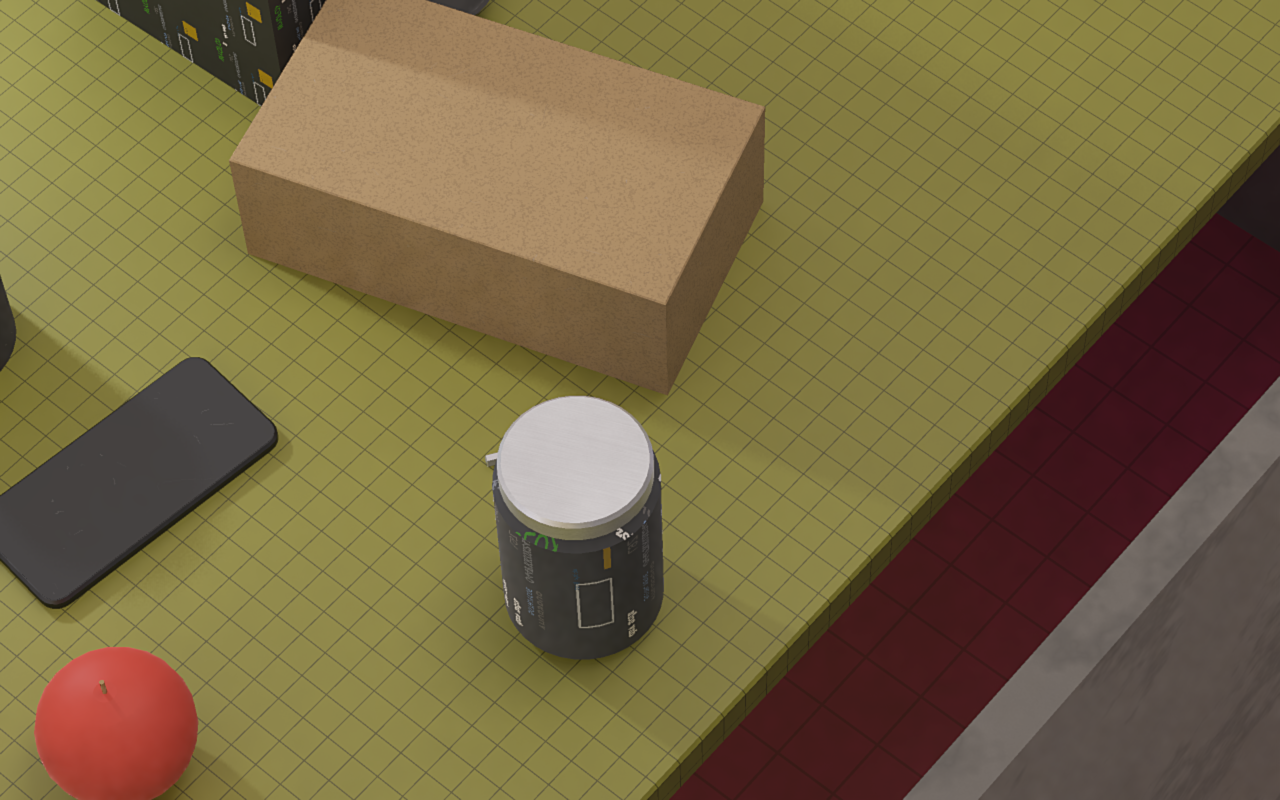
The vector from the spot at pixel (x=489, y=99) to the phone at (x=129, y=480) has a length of 28 cm.
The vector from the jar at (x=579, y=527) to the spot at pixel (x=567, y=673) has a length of 13 cm.
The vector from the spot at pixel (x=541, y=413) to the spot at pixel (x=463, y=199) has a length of 18 cm.
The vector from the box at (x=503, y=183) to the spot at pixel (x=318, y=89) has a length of 12 cm.
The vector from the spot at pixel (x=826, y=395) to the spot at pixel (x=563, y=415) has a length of 22 cm.
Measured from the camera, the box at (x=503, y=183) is 176 cm away.
